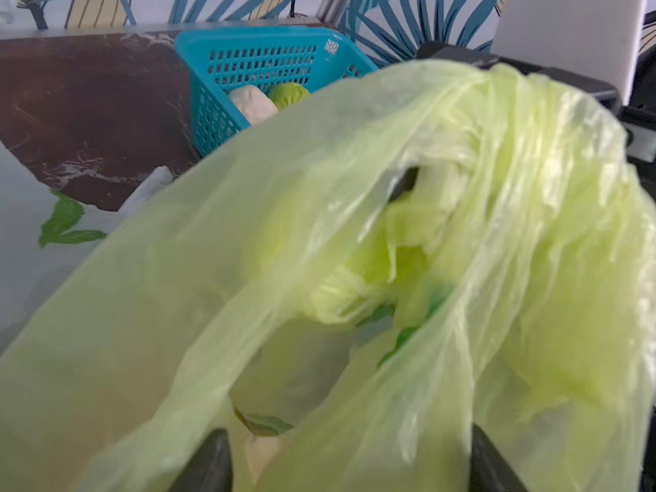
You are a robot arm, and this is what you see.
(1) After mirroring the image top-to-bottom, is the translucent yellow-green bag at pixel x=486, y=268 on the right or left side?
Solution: right
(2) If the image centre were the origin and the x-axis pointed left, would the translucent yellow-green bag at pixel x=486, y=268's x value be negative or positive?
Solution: negative
